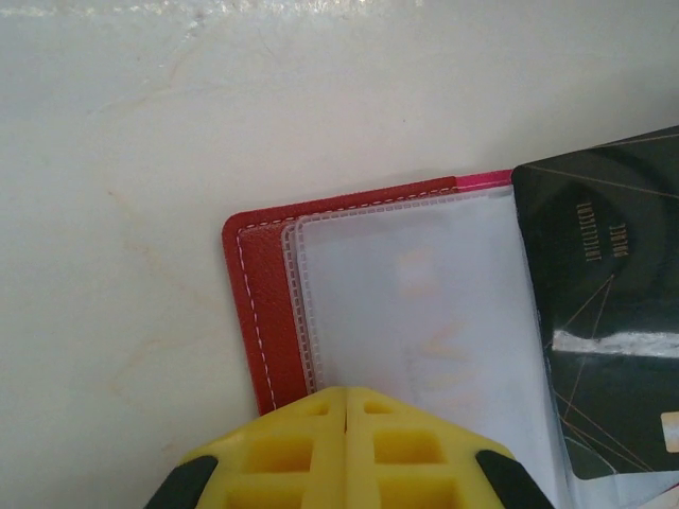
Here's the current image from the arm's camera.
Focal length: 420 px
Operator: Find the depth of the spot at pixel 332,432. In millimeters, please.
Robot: Approximately 71 mm.
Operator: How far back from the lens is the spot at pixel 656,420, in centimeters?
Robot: Maybe 9.9 cm.
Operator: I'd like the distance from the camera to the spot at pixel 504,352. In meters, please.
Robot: It's roughly 0.105 m from the lens.
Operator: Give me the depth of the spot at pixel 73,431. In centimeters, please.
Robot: Depth: 8.4 cm.
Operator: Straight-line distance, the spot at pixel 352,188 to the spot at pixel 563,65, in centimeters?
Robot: Around 7.6 cm.
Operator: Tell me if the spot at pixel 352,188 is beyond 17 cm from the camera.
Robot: No
